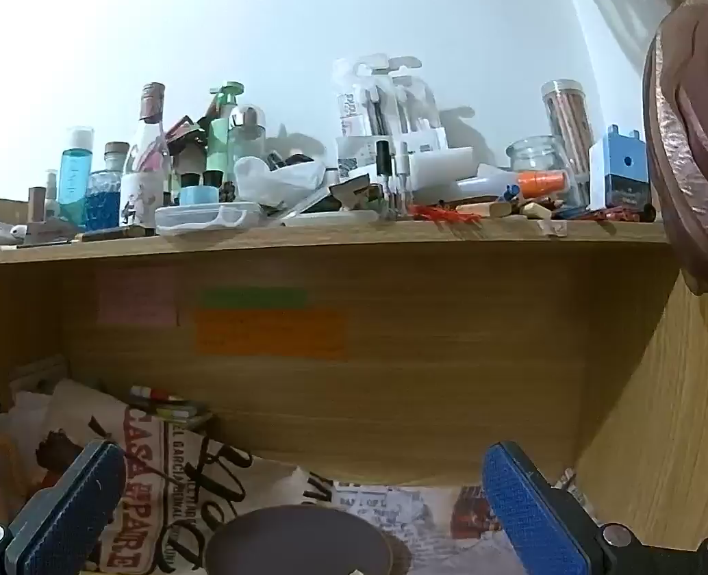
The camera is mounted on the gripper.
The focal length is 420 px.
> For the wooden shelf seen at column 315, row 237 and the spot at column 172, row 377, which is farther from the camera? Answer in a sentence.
Between the spot at column 172, row 377 and the wooden shelf seen at column 315, row 237, the one that lies farther from the camera is the spot at column 172, row 377.
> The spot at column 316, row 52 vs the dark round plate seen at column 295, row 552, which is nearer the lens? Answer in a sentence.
The spot at column 316, row 52 and the dark round plate seen at column 295, row 552 differ in depth, and the closer of them is the dark round plate seen at column 295, row 552.
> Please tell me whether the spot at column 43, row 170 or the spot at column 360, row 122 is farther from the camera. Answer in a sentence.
In this photo, of the spot at column 43, row 170 and the spot at column 360, row 122, the more distant one is the spot at column 43, row 170.
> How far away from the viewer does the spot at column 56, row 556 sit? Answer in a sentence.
In this image, the depth of the spot at column 56, row 556 is roughly 5.4 centimeters.
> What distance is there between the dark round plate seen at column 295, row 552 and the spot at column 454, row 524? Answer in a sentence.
The real-world distance between the dark round plate seen at column 295, row 552 and the spot at column 454, row 524 is approximately 20.9 centimeters.
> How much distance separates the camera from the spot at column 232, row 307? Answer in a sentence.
The depth at the spot at column 232, row 307 is 54.3 centimeters.
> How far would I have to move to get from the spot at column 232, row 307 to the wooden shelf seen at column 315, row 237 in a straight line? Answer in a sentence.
The distance from the spot at column 232, row 307 to the wooden shelf seen at column 315, row 237 is 27.8 centimeters.
